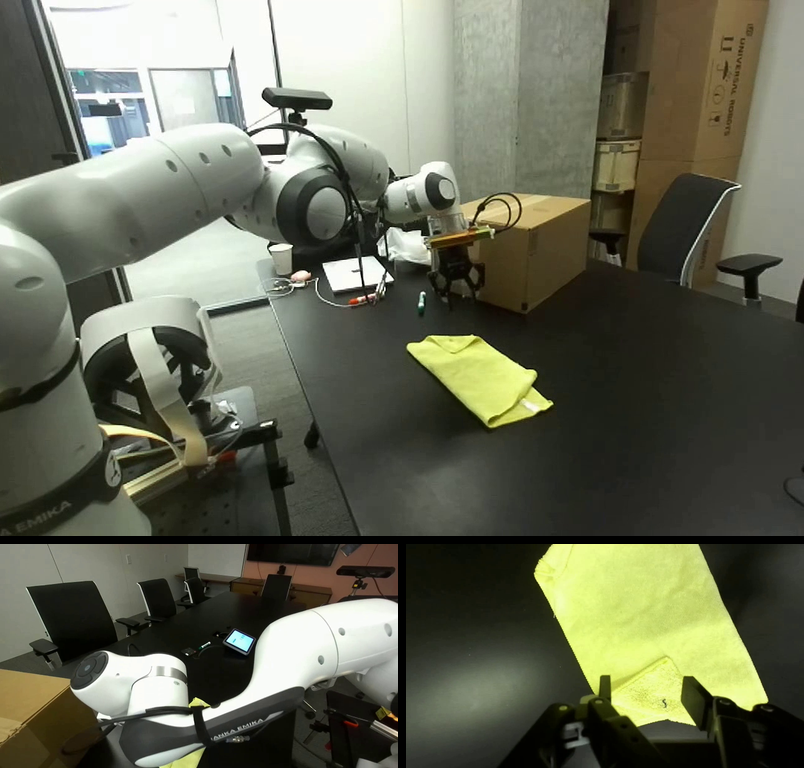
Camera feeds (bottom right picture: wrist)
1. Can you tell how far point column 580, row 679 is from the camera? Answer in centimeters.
27.0 centimeters
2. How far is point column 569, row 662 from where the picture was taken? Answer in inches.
10.6 inches
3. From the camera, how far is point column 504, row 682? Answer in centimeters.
28.5 centimeters
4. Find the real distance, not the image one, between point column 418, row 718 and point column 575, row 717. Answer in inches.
11.9 inches
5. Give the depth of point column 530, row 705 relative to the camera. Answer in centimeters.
28.6 centimeters
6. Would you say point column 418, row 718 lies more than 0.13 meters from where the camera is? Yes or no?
yes
